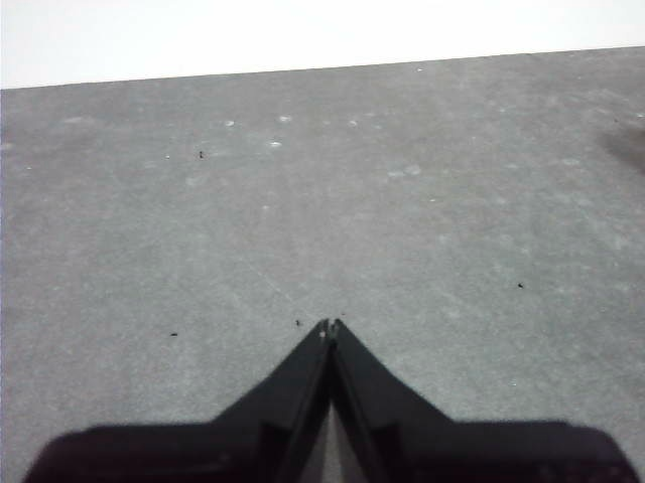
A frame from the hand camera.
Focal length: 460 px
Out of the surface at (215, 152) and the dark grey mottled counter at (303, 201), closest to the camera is the dark grey mottled counter at (303, 201).
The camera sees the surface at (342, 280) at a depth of 30 centimetres.
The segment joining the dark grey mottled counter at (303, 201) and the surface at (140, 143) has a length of 22 centimetres.
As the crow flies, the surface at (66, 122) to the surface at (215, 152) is 21 centimetres.
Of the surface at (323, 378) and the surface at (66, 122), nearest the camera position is the surface at (323, 378).
